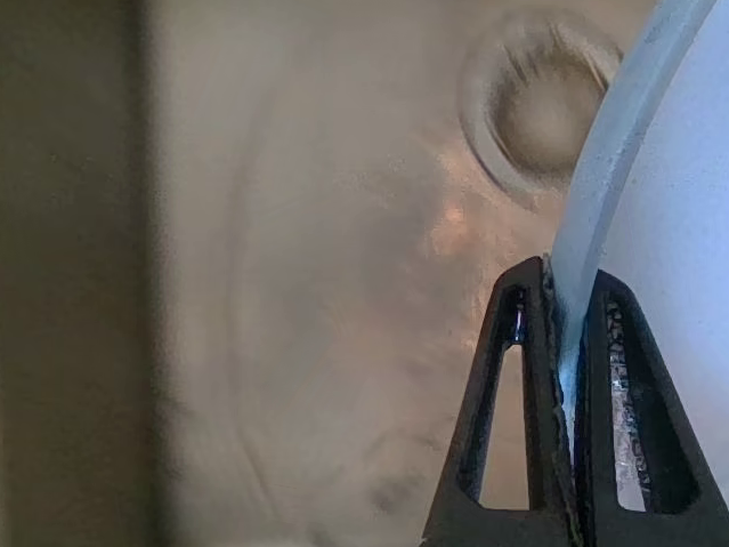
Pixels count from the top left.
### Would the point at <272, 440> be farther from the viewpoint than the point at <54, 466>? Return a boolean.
true

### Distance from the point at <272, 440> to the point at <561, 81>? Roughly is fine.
264 mm

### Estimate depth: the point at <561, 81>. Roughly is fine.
429 mm

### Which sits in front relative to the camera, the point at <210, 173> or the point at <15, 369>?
the point at <15, 369>

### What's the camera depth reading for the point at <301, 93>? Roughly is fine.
418 mm

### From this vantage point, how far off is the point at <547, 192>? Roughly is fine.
430 mm

